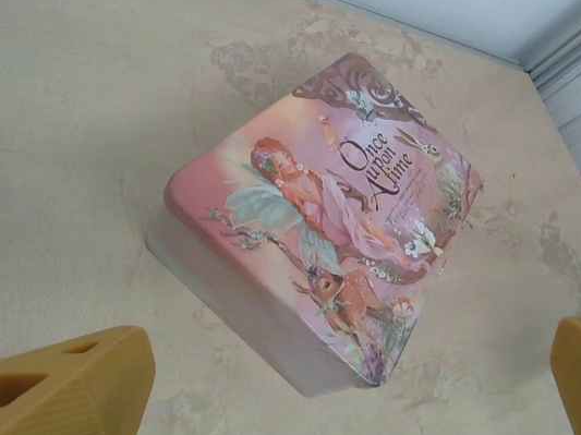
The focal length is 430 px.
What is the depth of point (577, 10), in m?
0.840
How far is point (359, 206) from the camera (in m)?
0.314
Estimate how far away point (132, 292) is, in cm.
28.2
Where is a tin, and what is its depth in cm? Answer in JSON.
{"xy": [327, 220], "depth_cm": 29.1}
